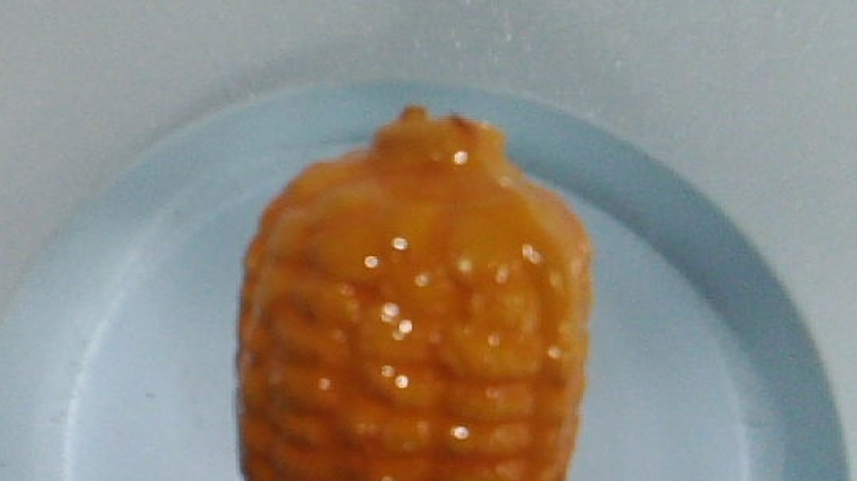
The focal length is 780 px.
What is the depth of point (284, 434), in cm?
8.2
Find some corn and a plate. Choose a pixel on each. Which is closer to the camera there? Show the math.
Corn: pixel (415, 290), depth ≈ 7.5 cm
Plate: pixel (106, 404), depth ≈ 18.0 cm
Comparison: 7.5 < 18.0
Closer: corn
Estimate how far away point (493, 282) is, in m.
0.07
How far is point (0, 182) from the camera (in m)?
0.18
